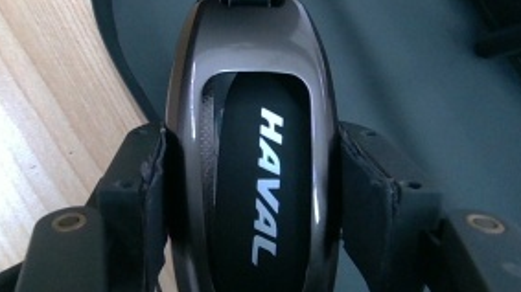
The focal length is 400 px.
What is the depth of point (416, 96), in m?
0.181
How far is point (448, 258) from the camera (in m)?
0.062
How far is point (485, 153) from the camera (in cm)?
18.0
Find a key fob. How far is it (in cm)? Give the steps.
Position in the image: (251, 158)
Opposite edges: (174, 167), (334, 164)
Size in pixels = √((334 - 174)² + (167 - 164)²) = 160 px
Actual size ≈ 3.3 cm
Depth = focal length · actual size / size in pixels = 400 · 3.3 / 160 = 8.2 cm
